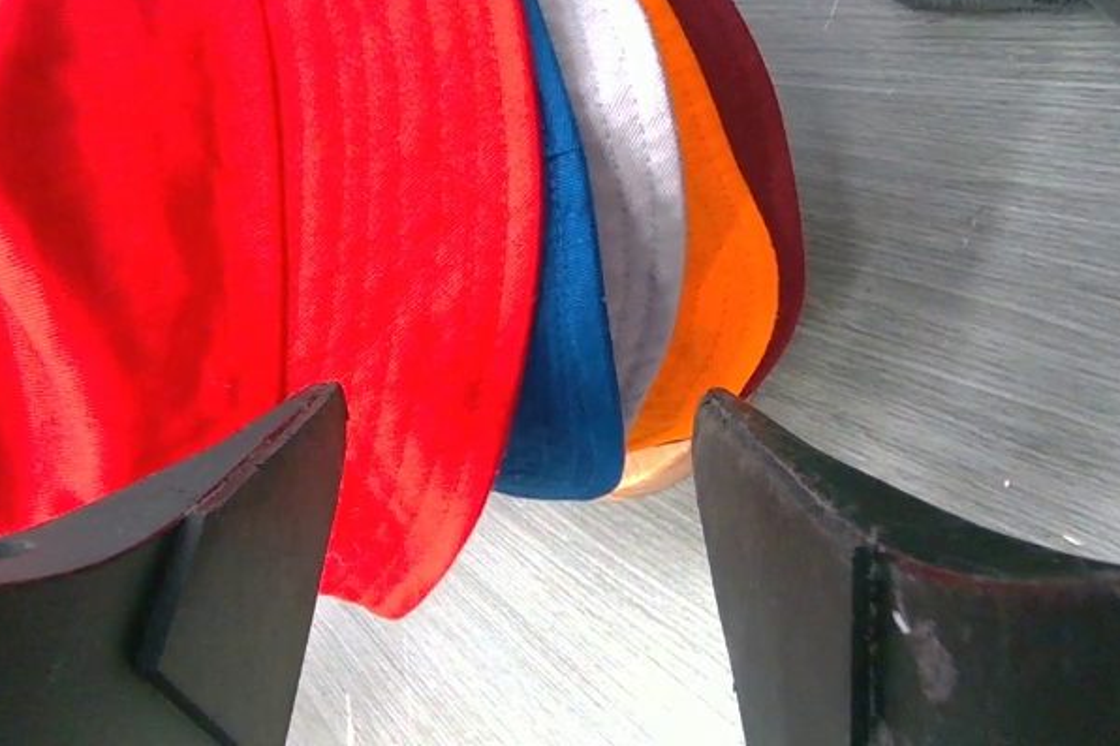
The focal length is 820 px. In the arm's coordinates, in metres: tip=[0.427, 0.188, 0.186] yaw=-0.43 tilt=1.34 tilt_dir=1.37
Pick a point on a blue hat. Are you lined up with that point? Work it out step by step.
Blue hat: at (570, 444)
Where the gripper would land if lowered straight down: (622, 431)
Error right in the picture ≈ -0.013 m
Error up in the picture ≈ 0.000 m
Picture right, in the arm's axes = (cos(yaw), sin(yaw)) = (cos(-0.43), sin(-0.43)) = (0.909, -0.417)
Picture up, in the arm's axes = (-sin(yaw), cos(yaw)) = (0.417, 0.909)
Move = error right * picture right + error up * picture up = -0.013 * (0.909, -0.417) + 0.000 * (0.417, 0.909) = (-0.012, 0.005) m
Goal = tip + move = (0.427, 0.188) + (-0.012, 0.005) = (0.415, 0.193) m
Distance to move = sqrt((-0.012)^2 + 0.005^2) = 0.013 m
Lined up (within 0.02 m)? 0.013 < 0.02, so yes
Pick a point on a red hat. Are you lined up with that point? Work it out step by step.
Red hat: at (143, 117)
Where the gripper would land if lowered straight down: (622, 431)
Error right in the picture ≈ -0.046 m
Error up in the picture ≈ 0.055 m
Picture right, in the arm's axes = (cos(yaw), sin(yaw)) = (cos(-0.43), sin(-0.43)) = (0.909, -0.417)
Picture up, in the arm's axes = (-sin(yaw), cos(yaw)) = (0.417, 0.909)
Move = error right * picture right + error up * picture up = -0.046 * (0.909, -0.417) + 0.055 * (0.417, 0.909) = (-0.019, 0.069) m
Goal = tip + move = (0.427, 0.188) + (-0.019, 0.069) = (0.408, 0.257) m
Distance to move = sqrt((-0.019)^2 + 0.069^2) = 0.072 m
Lined up (within 0.02 m)? 0.072 >= 0.02, so no
